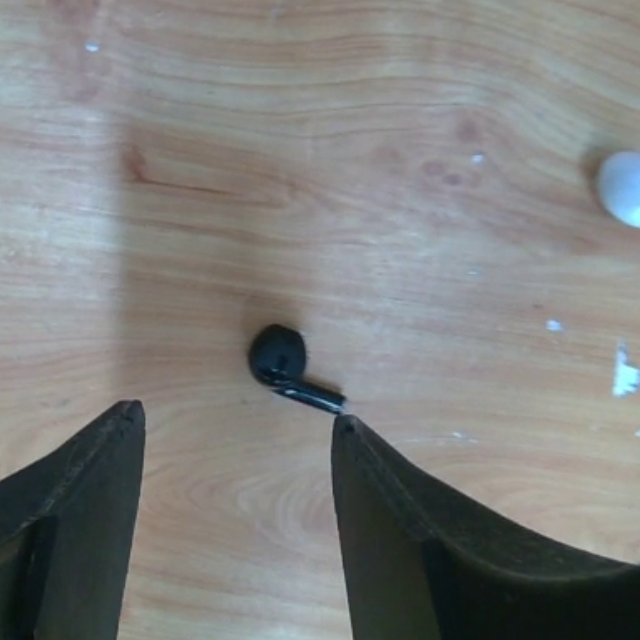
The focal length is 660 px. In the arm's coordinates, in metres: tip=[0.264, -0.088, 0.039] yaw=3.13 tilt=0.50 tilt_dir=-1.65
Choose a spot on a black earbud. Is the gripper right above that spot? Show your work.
Black earbud: pixel (276, 356)
Going straight down, the gripper lands at: (230, 370)
Offset right in the image: about 0.012 m
Offset up in the image: about 0.006 m
Image right, in the arm's axes = (cos(yaw), sin(yaw)) = (cos(3.13), sin(3.13)) = (-1.000, 0.012)
Image up, in the arm's axes = (-sin(yaw), cos(yaw)) = (-0.012, -1.000)
Move = offset right * image right + offset up * image up = 0.012 * (-1.000, 0.012) + 0.006 * (-0.012, -1.000) = (-0.012, -0.006) m
Goal = tip + move = (0.264, -0.088) + (-0.012, -0.006) = (0.252, -0.094) m
Distance to move = sqrt((-0.012)^2 + (-0.006)^2) = 0.013 m
Lined up (within 0.02 m)? 0.013 < 0.02, so yes
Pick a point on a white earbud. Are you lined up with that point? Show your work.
White earbud: pixel (635, 184)
Going straight down, the gripper lands at: (230, 370)
Offset right in the image: about 0.089 m
Offset up in the image: about 0.053 m
Image right, in the arm's axes = (cos(yaw), sin(yaw)) = (cos(3.13), sin(3.13)) = (-1.000, 0.012)
Image up, in the arm's axes = (-sin(yaw), cos(yaw)) = (-0.012, -1.000)
Move = offset right * image right + offset up * image up = 0.089 * (-1.000, 0.012) + 0.053 * (-0.012, -1.000) = (-0.090, -0.052) m
Goal = tip + move = (0.264, -0.088) + (-0.090, -0.052) = (0.174, -0.140) m
Distance to move = sqrt((-0.090)^2 + (-0.052)^2) = 0.104 m
Lined up (within 0.02 m)? 0.104 >= 0.02, so no
